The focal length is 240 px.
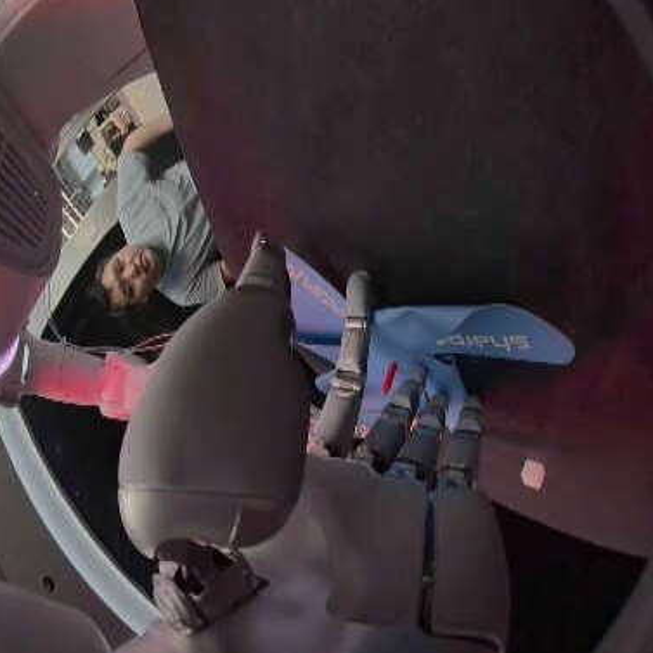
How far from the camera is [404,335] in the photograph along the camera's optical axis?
0.507ft

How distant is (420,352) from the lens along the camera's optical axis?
0.512ft

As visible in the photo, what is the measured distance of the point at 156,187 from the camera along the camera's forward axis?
22.20 inches

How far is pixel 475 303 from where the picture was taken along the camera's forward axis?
0.349 feet

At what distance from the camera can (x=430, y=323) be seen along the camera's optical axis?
13.0 centimetres

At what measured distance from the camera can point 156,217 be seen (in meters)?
0.58

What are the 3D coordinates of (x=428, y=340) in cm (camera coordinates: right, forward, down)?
(6.5, 14.1, 0.7)

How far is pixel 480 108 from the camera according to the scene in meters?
0.05

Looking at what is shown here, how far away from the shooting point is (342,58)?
65 mm

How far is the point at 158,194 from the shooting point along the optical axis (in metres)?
0.57
